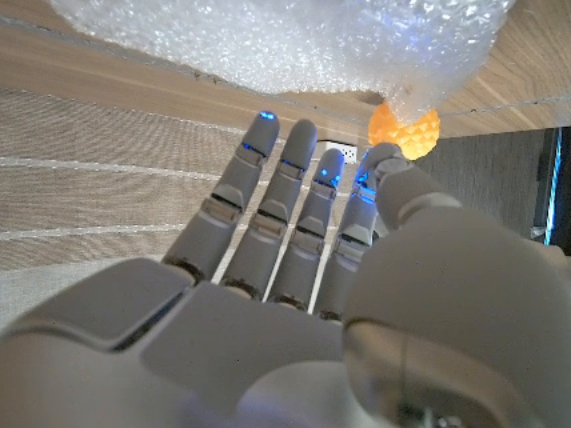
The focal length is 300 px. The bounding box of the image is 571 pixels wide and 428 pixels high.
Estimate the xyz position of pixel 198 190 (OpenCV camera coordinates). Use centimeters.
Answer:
(-19.5, -4.8, 69.7)

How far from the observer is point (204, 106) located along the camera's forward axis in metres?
0.536

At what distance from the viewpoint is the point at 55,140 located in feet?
1.769

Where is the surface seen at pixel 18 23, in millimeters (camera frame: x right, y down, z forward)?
(-228, -151, 286)

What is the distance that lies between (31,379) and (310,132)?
121mm

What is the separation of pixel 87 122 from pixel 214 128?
23.7 cm

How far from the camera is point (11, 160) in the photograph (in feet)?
1.667

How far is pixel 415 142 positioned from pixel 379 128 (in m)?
0.054

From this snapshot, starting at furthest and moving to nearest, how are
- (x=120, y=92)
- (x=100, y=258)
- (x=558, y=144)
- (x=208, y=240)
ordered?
(x=558, y=144)
(x=100, y=258)
(x=120, y=92)
(x=208, y=240)

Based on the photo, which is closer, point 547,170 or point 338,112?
point 338,112

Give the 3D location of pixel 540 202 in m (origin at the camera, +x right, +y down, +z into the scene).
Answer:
(1.332, -0.058, 1.443)

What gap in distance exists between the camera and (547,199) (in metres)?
1.411

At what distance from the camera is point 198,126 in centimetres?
68.4

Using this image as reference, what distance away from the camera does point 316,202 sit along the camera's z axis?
0.430 ft

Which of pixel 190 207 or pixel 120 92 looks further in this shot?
pixel 190 207

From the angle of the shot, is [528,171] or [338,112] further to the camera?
[528,171]

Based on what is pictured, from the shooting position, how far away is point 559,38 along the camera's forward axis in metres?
0.246

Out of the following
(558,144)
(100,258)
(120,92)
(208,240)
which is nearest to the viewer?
(208,240)

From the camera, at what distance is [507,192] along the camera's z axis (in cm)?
158.5

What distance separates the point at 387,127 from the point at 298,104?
159 mm

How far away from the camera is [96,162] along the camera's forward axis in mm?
577

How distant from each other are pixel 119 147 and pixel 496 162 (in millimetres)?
1790

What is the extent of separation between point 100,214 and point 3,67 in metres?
0.248
